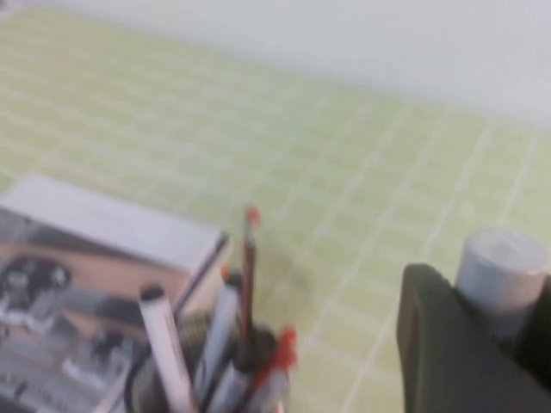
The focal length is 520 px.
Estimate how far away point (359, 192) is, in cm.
52.8
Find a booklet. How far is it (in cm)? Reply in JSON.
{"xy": [81, 249], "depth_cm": 41.2}
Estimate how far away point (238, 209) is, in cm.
51.9
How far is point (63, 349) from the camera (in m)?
0.352
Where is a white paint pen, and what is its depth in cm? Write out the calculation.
Location: (156, 309)
Edges: (152, 354), (179, 346)
Span in the image = √((179 − 152)² + (354 − 346)²) = 28 px
Actual span ≈ 1.6 cm
Distance from the camera = focal length × actual span / span in the image = 520 × 1.6 / 28 = 29.7 cm
